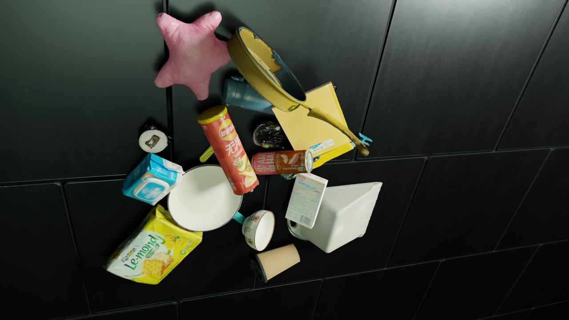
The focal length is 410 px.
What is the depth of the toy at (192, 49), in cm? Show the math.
Opposite edges: (204, 14), (203, 100)
Actual size across the view ≈ 17.6 cm
Size in pixels = √((204 - 203)² + (100 - 14)²) = 86 px
Depth = focal length × actual size / size in pixels = 410 × 17.6 / 86 = 83.9 cm
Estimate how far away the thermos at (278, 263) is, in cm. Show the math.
Opposite edges: (254, 272), (295, 246)
Actual size across the view ≈ 14.9 cm
Size in pixels = √((295 - 254)² + (272 - 246)²) = 49 px
Depth = focal length × actual size / size in pixels = 410 × 14.9 / 49 = 124.7 cm
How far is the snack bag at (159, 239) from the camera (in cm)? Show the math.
Opposite edges: (168, 211), (112, 273)
Actual size across the view ≈ 22.4 cm
Size in pixels = √((168 - 112)² + (273 - 211)²) = 84 px
Depth = focal length × actual size / size in pixels = 410 × 22.4 / 84 = 109.3 cm
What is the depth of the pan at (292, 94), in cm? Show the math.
Opposite edges: (237, 28), (365, 156)
Actual size across the view ≈ 36.0 cm
Size in pixels = √((365 - 237)² + (156 - 28)²) = 181 px
Depth = focal length × actual size / size in pixels = 410 × 36.0 / 181 = 81.5 cm
